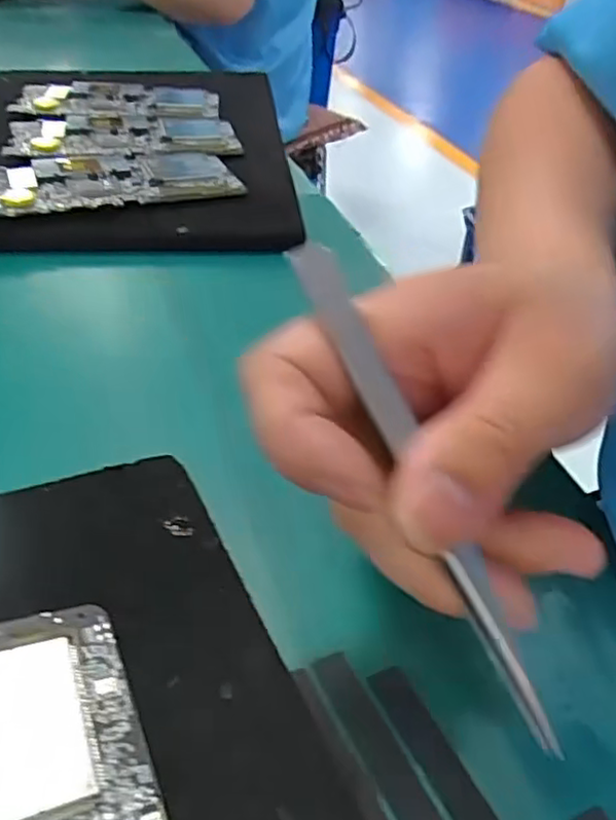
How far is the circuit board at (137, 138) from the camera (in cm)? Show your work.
Edges: (8, 136), (237, 136)
Real span ≈ 16.7 cm
Span in pixels = 237 - 8 = 229 px
Focal length ≈ 680 px
Distance from the camera = focal length · real span / span in pixels = 680 · 16.7 / 229 = 49.6 cm
